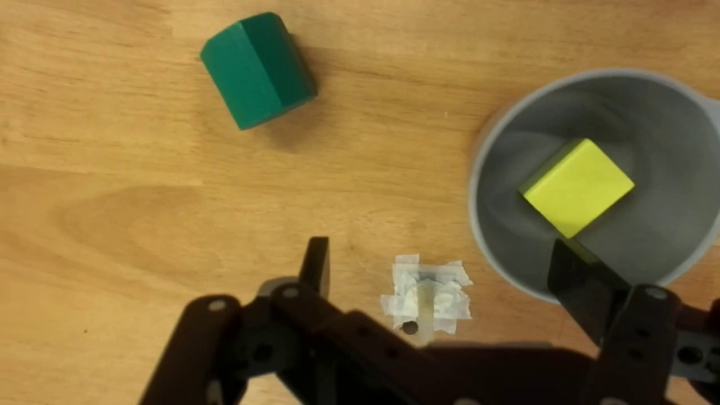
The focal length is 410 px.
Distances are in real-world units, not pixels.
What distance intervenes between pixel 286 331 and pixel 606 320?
9.6cm

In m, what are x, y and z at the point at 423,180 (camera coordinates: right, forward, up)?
(0.032, 0.211, 0.013)

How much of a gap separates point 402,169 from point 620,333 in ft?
0.439

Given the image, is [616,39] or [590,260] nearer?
[590,260]

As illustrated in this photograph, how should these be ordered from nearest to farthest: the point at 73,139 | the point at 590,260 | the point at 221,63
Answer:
the point at 590,260
the point at 221,63
the point at 73,139

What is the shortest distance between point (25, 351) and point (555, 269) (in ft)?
1.086

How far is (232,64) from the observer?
0.559 ft

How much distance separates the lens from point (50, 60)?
220 millimetres

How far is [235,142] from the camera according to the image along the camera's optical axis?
0.219m

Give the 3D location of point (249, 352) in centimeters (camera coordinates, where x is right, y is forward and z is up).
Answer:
(-3.0, 11.2, -4.0)

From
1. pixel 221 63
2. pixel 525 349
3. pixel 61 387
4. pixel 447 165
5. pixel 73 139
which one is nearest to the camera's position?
pixel 525 349

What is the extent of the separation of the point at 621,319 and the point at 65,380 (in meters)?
0.332

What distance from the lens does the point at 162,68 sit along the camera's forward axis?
213 mm

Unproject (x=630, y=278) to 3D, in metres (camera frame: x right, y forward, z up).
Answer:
(0.101, 0.155, -0.028)

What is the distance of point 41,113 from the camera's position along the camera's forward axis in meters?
0.229

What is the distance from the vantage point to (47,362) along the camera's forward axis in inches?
10.93

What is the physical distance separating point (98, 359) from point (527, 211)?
281 mm

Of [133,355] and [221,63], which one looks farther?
[133,355]

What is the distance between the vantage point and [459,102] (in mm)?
199

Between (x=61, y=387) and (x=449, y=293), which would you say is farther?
(x=61, y=387)

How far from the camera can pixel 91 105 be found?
0.733 feet

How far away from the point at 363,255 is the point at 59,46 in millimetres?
195

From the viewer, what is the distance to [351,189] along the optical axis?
0.714 feet
